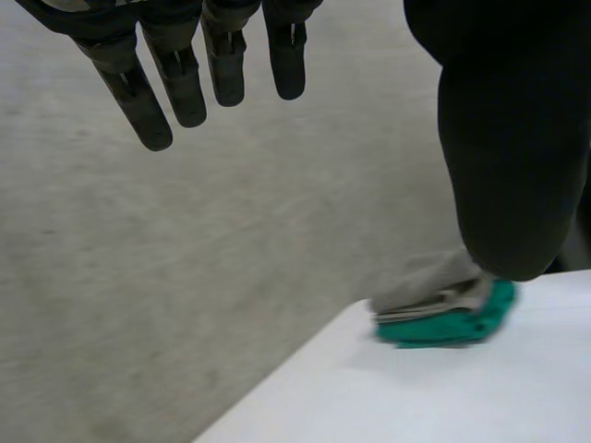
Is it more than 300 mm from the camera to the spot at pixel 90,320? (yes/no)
yes
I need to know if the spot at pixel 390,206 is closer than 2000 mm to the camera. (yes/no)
yes
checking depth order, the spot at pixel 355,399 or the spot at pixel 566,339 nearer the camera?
the spot at pixel 566,339
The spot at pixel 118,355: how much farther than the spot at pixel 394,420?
140 mm
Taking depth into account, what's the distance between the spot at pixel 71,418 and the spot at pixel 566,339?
698 mm
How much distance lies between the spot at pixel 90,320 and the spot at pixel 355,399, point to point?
433 mm
